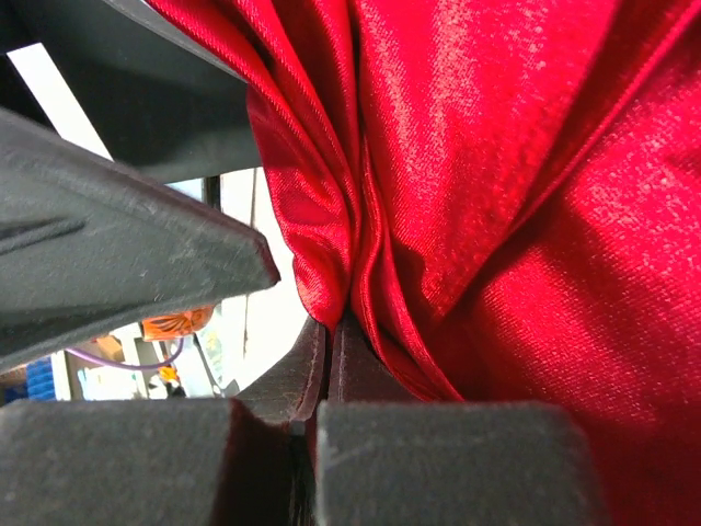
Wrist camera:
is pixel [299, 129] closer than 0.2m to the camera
Yes
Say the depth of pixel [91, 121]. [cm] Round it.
Approximately 14cm
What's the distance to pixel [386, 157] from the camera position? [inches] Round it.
Approximately 4in
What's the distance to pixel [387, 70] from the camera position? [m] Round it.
Approximately 0.09m
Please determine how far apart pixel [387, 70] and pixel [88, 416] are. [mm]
Approximately 86mm
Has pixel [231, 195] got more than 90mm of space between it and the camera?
Yes
